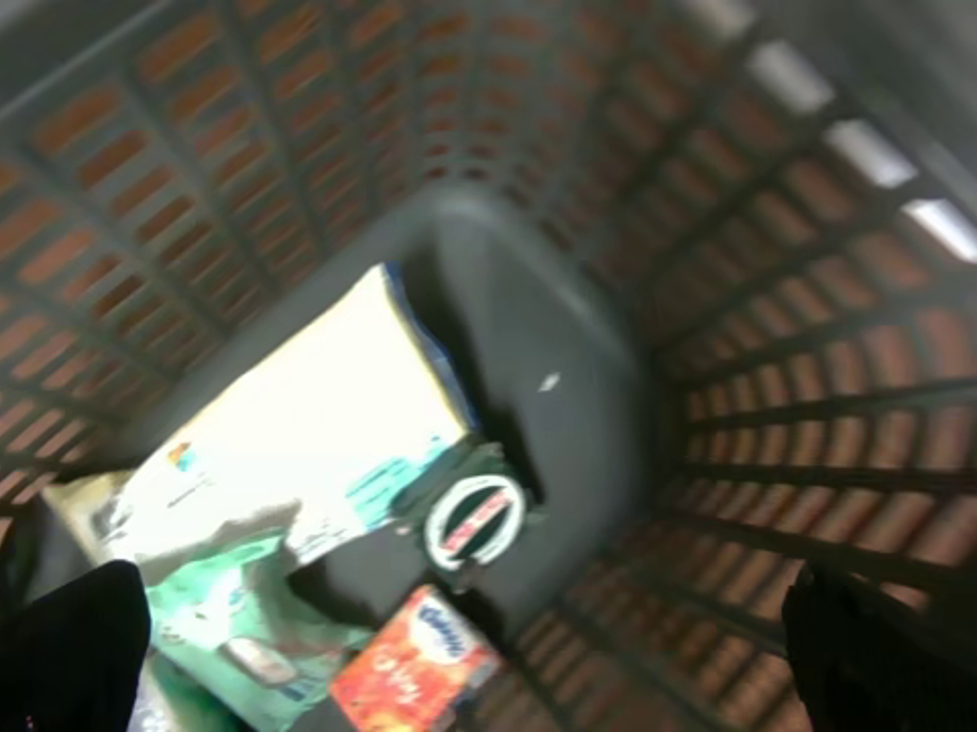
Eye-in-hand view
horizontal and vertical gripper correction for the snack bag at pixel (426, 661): left by 1.7 cm / down by 21.0 cm
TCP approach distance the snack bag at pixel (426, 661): 16.4 cm
